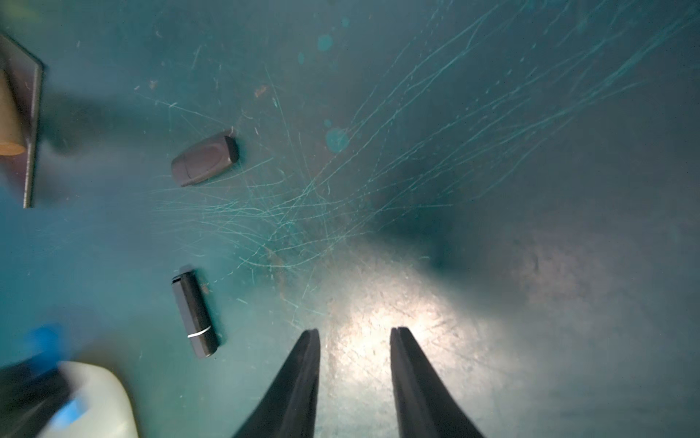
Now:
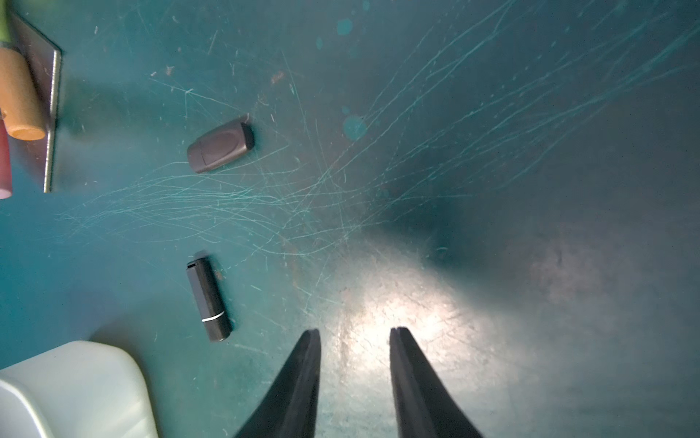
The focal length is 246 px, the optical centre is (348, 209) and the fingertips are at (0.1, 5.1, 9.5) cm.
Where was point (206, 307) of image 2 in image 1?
[191, 322]
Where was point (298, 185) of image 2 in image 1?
[282, 197]
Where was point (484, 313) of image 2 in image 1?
[467, 320]
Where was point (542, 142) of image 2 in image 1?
[515, 153]
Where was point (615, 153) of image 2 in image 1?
[583, 163]
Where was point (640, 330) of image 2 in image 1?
[615, 334]
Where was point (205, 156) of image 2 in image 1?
[189, 169]
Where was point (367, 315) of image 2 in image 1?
[353, 326]
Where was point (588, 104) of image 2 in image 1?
[557, 116]
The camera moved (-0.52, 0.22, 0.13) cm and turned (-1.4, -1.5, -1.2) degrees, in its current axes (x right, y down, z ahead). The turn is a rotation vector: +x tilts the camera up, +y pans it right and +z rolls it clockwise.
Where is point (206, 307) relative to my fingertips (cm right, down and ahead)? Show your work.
In image 1: (191, 322)
Lens distortion: small
Corrected for the turn = (191, 322) rotated by (1.4, 1.5, 1.2) degrees = (199, 310)
Parallax in x = 199 - 206 = -7 px, too small to triangulate
Depth by eye ≈ 17.8 cm
Right of the camera ≈ -10.4 cm
Down from the camera ≈ 6.6 cm
Offset = (right, down, depth) - fingertips = (-10.4, 6.6, 17.8) - (0.1, 5.1, 9.5) = (-10.5, 1.5, 8.3) cm
Between the fingers? no
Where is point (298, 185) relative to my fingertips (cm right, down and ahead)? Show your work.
In image 1: (282, 197)
Lens distortion: small
Corrected for the turn = (282, 197) rotated by (1.4, 1.5, 1.2) degrees = (289, 190)
Parallax in x = 289 - 298 = -9 px, too small to triangulate
Depth by eye ≈ 14.6 cm
Right of the camera = (x - centre x) · depth / focal length = (298 - 348) · 14.6 / 246 = -3.0 cm
Down from the camera = (y - centre y) · depth / focal length = (185 - 209) · 14.6 / 246 = -1.4 cm
Offset = (right, down, depth) - fingertips = (-3.0, -1.4, 14.6) - (0.1, 5.1, 9.5) = (-3.1, -6.5, 5.1) cm
Between the fingers? no
